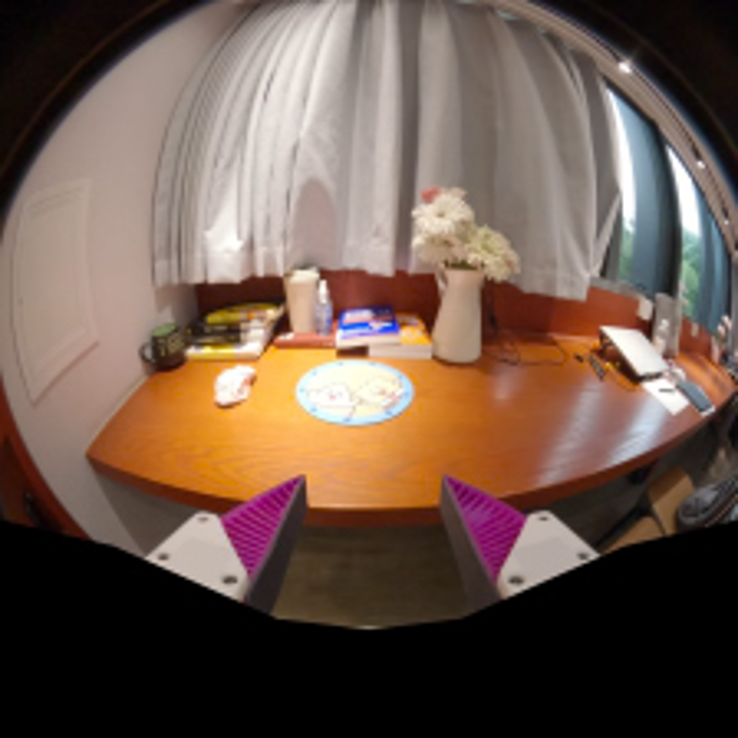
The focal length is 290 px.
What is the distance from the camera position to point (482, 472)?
14.35 inches

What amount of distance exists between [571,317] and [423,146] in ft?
2.497

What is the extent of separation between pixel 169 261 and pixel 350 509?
72.1 centimetres

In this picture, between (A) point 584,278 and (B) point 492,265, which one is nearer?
(B) point 492,265

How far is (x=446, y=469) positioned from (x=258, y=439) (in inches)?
11.13

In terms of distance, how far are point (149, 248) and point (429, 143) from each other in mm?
726

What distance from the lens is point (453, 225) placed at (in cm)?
46.6

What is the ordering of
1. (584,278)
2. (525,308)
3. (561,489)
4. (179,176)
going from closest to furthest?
(561,489)
(179,176)
(584,278)
(525,308)

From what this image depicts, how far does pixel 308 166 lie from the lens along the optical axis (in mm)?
504

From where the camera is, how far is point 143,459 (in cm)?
33.8

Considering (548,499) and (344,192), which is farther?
(344,192)

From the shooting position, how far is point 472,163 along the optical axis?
0.592 metres

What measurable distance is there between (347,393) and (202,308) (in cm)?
61.5

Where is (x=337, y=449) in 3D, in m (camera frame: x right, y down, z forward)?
(-0.046, 0.119, 0.407)

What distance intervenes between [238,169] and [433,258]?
0.482 m

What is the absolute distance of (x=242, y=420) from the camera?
17.95 inches

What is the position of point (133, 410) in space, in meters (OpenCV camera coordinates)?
(-0.498, 0.089, 0.446)

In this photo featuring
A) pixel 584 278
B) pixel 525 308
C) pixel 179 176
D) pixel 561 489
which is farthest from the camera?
pixel 525 308

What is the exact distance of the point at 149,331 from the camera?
22.31 inches

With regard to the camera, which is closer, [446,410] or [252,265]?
[446,410]

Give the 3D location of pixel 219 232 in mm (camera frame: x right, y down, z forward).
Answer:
(-331, -299, 520)

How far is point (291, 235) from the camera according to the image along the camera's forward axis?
23.05 inches

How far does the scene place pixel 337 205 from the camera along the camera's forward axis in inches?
24.12
